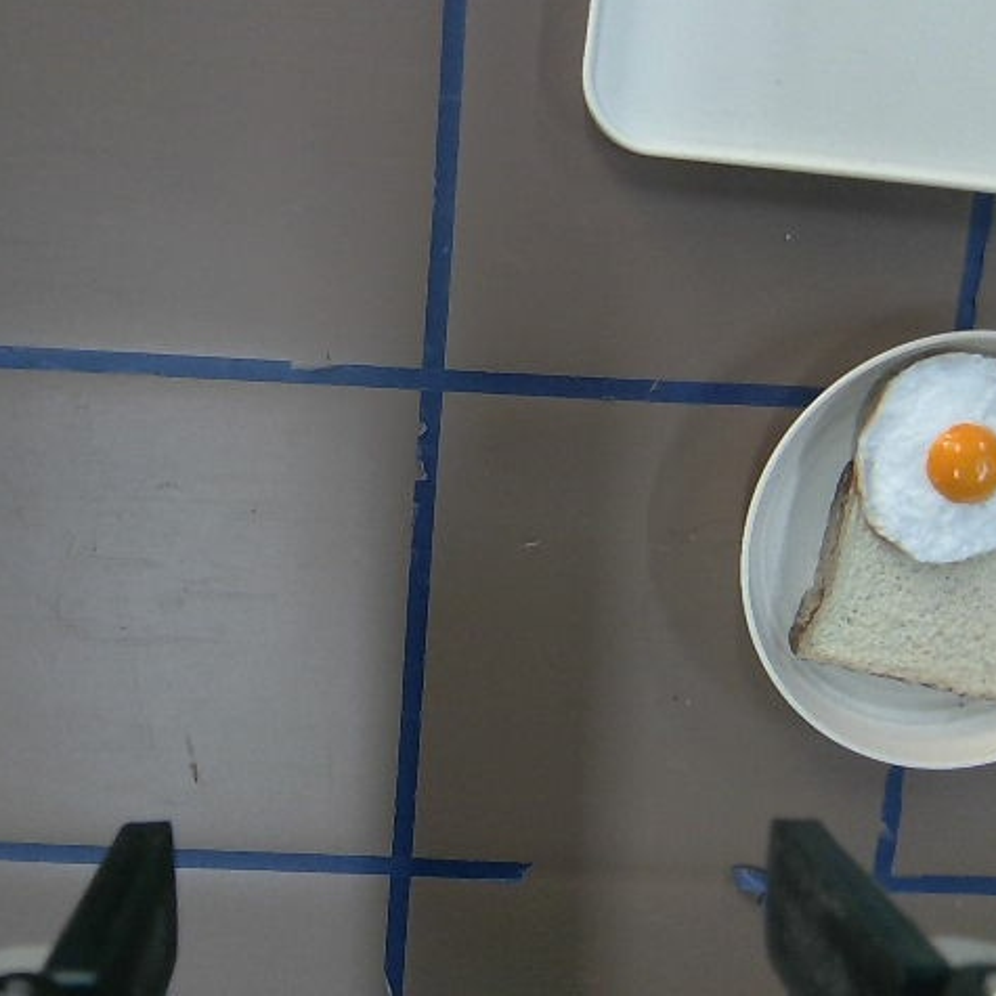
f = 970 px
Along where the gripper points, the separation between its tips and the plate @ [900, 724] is 11.3 in.
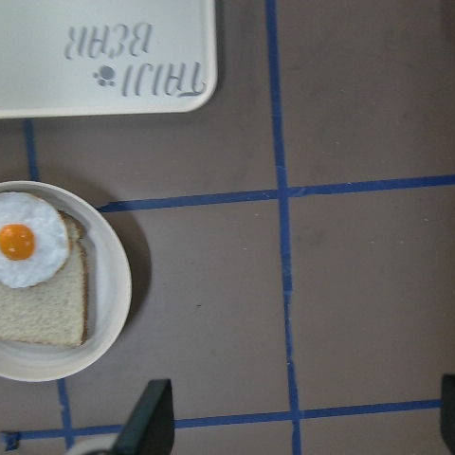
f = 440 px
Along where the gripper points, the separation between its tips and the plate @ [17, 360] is 9.9 in.
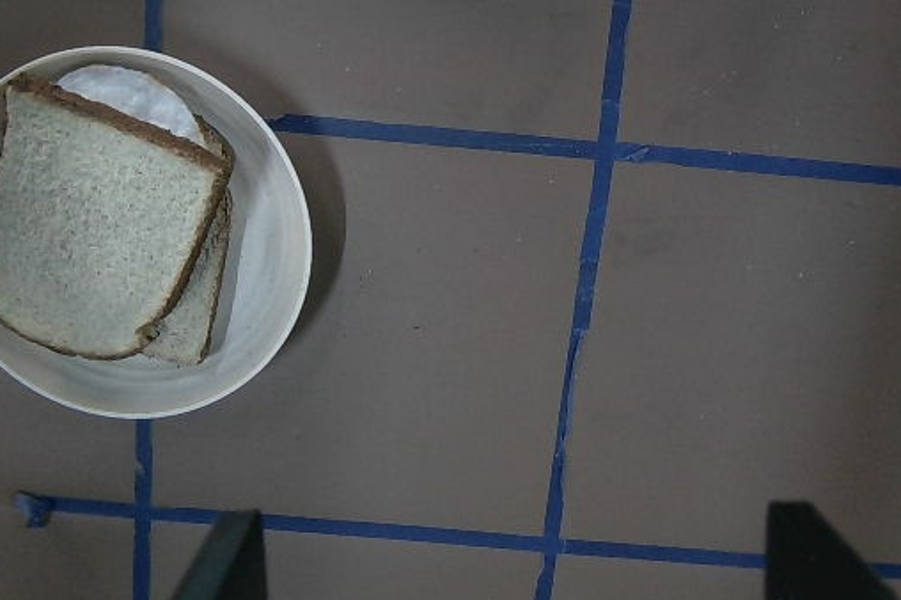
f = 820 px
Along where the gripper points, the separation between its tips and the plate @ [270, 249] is 11.5 in.
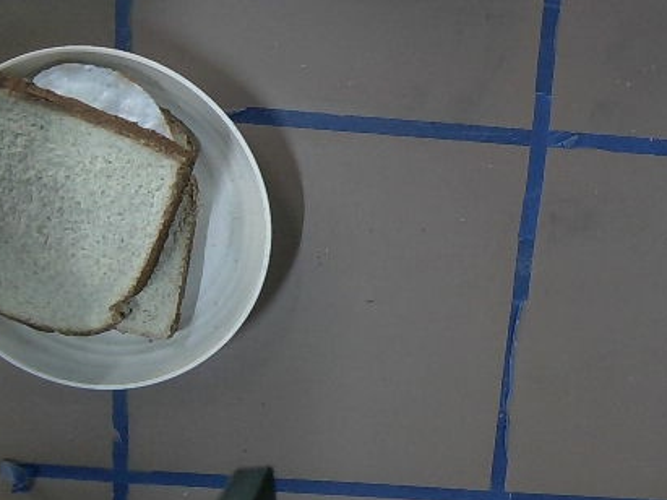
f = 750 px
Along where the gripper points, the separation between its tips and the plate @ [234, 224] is 11.4 in.
